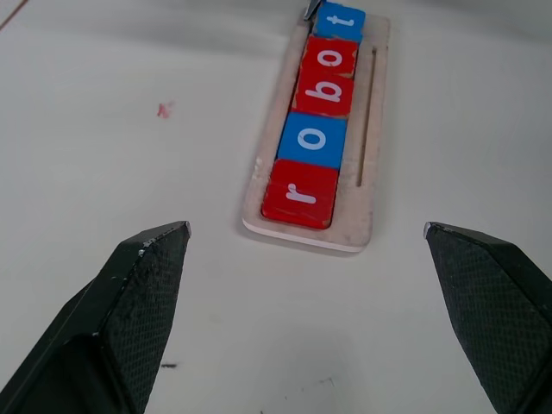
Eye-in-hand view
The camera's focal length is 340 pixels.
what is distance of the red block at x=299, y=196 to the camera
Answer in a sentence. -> The red block at x=299, y=196 sits about 15.7 cm away.
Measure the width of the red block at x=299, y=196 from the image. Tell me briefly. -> Close to 3.1 cm.
